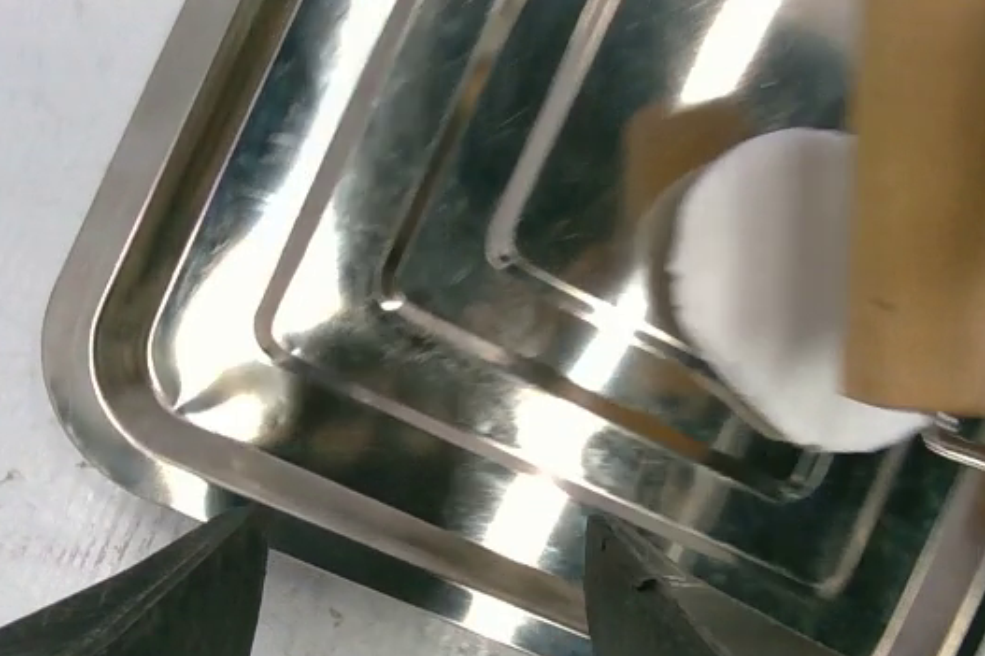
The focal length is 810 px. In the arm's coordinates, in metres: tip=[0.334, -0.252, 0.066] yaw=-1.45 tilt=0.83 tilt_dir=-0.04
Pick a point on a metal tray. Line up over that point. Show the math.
Metal tray: at (357, 346)
Where the gripper would land: (393, 488)
Offset right in the image ≈ -0.009 m
Offset up in the image ≈ 0.035 m
Image right, in the arm's axes = (cos(yaw), sin(yaw)) = (cos(-1.45), sin(-1.45)) = (0.121, -0.993)
Image up, in the arm's axes = (-sin(yaw), cos(yaw)) = (0.993, 0.121)
Move = offset right × image right + offset up × image up = -0.009 × (0.121, -0.993) + 0.035 × (0.993, 0.121) = (0.034, 0.013) m
Target = tip + move = (0.334, -0.252) + (0.034, 0.013) = (0.368, -0.239) m
Distance to move = √(0.034² + 0.013²) = 0.036 m
Lined up before moving (within 0.02 m)? 0.036 ≥ 0.02, so no
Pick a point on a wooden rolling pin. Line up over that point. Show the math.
Wooden rolling pin: at (974, 141)
Where the gripper would land: (393, 488)
Offset right in the image ≈ 0.094 m
Offset up in the image ≈ 0.069 m
Image right, in the arm's axes = (cos(yaw), sin(yaw)) = (cos(-1.45), sin(-1.45)) = (0.121, -0.993)
Image up, in the arm's axes = (-sin(yaw), cos(yaw)) = (0.993, 0.121)
Move = offset right × image right + offset up × image up = 0.094 × (0.121, -0.993) + 0.069 × (0.993, 0.121) = (0.080, -0.085) m
Target = tip + move = (0.334, -0.252) + (0.080, -0.085) = (0.414, -0.337) m
Distance to move = √(0.080² + (-0.085)²) = 0.117 m
Lined up before moving (within 0.02 m)? 0.117 ≥ 0.02, so no
